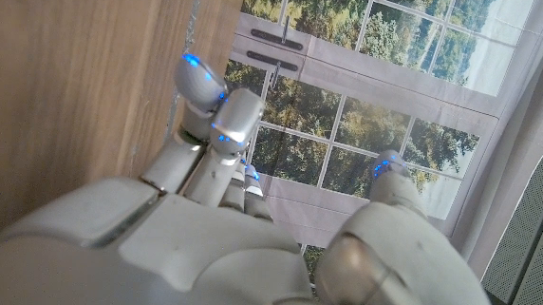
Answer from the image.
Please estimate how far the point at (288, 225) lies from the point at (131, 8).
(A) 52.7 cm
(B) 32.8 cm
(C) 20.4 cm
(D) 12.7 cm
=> (A) 52.7 cm
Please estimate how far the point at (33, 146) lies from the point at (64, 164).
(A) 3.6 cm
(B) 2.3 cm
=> (B) 2.3 cm
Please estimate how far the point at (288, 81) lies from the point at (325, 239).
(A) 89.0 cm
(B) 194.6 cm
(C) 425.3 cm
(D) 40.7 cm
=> (D) 40.7 cm
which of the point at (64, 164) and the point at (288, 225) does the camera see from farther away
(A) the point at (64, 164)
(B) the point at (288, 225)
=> (B) the point at (288, 225)
